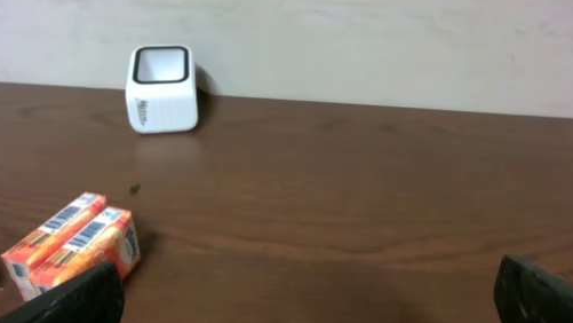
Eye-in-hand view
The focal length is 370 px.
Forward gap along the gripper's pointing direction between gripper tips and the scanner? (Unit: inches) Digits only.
15.6

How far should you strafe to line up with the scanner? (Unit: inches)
7.3 left

